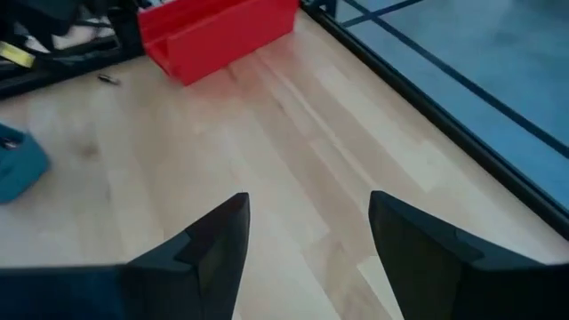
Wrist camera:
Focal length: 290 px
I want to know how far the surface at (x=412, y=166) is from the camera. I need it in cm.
41.5cm
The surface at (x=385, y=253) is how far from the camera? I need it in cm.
9.3cm
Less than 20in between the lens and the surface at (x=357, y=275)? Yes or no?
Yes
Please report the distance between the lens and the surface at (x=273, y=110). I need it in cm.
48.3cm
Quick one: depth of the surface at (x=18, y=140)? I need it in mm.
430mm
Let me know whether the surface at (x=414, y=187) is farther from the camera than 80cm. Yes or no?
No
